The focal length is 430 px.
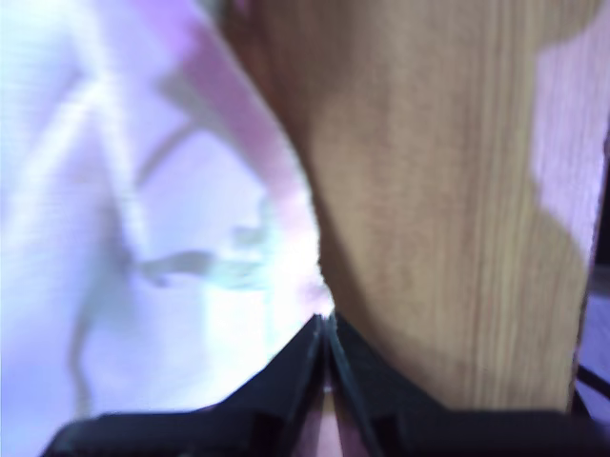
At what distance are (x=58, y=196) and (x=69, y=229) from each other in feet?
0.041

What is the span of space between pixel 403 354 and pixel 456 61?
90mm

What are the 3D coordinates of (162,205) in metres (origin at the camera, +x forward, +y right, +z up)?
(0.152, -0.052, 0.010)

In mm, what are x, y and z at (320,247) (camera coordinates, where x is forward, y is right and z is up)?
(144, 3, -4)

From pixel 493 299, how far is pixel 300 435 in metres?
0.070

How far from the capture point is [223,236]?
0.150 m

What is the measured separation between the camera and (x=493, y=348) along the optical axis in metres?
0.130

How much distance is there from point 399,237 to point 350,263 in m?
0.019

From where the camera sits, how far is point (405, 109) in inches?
4.80

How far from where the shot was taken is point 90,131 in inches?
5.83

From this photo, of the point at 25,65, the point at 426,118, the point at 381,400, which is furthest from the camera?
the point at 25,65

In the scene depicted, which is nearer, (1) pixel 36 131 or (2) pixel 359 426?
(2) pixel 359 426

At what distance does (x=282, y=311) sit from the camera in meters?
0.153

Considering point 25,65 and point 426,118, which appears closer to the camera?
point 426,118

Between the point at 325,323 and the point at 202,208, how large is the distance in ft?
0.195

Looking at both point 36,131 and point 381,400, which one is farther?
point 36,131

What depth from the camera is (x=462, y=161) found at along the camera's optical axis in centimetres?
11.9

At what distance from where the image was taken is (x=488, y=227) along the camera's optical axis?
0.398 ft

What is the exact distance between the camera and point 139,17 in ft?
0.447

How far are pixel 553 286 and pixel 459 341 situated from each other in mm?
31

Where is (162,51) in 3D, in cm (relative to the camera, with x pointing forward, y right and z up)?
(13.8, -4.7, 5.8)

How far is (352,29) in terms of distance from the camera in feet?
0.399

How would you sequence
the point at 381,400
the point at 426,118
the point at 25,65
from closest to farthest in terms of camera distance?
the point at 381,400 → the point at 426,118 → the point at 25,65
